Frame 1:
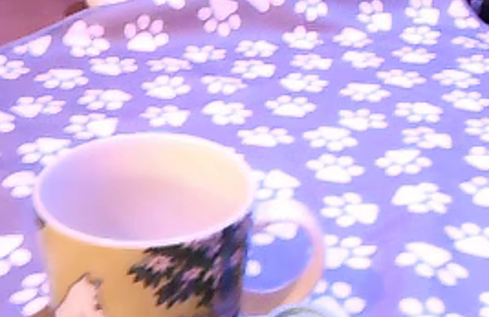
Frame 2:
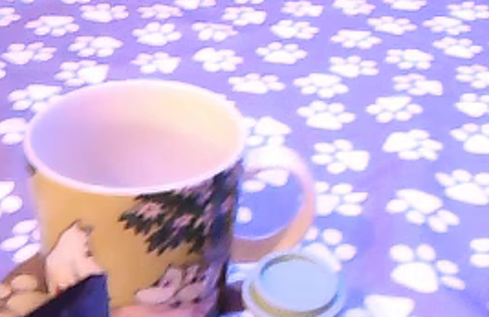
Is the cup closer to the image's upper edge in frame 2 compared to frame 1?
yes
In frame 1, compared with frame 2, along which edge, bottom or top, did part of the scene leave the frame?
bottom
